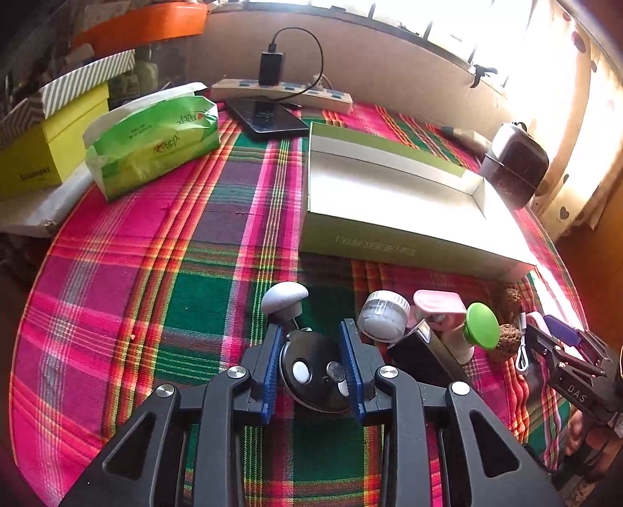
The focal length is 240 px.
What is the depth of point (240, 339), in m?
0.122
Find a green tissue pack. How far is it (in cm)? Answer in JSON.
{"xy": [169, 132], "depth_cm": 16.9}
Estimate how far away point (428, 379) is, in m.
0.108
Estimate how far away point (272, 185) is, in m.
0.202
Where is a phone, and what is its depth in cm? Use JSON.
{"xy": [264, 120], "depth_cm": 26.3}
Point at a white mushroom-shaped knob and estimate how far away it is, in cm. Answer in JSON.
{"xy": [282, 305], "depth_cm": 11.8}
